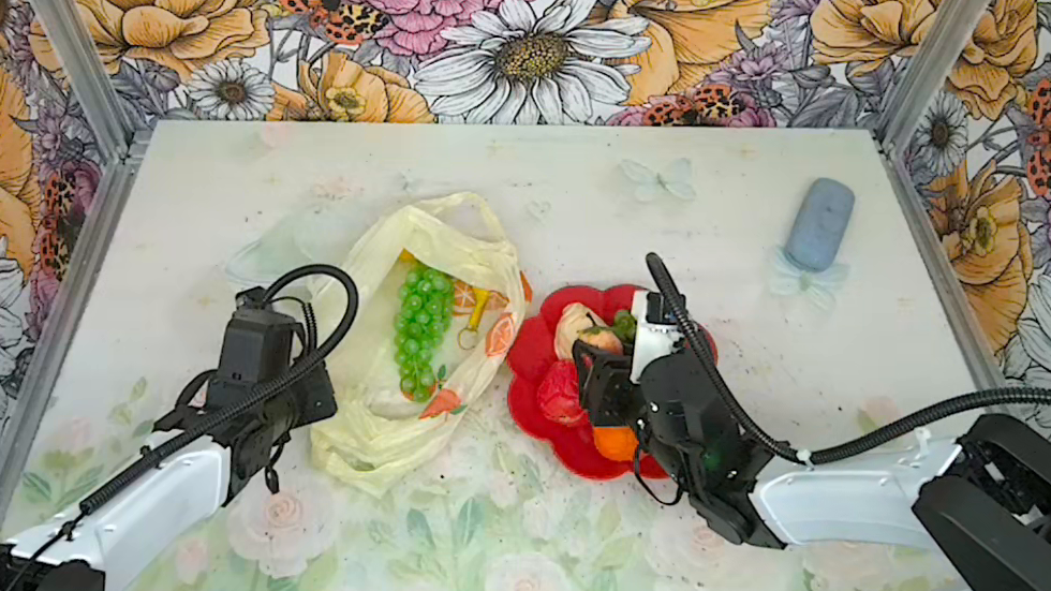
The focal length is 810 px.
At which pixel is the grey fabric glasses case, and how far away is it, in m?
(816, 235), 1.087 m
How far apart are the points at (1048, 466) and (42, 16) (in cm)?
114.8
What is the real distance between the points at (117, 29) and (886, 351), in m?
1.098
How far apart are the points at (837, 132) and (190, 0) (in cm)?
98.1
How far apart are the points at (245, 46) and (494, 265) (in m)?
0.491
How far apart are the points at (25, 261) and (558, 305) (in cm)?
67.3
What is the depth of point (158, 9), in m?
1.108
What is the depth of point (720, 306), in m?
1.057
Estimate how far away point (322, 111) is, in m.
1.258
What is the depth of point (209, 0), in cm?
110.1
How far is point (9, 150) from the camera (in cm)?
99.4
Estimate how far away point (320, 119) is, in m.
1.262
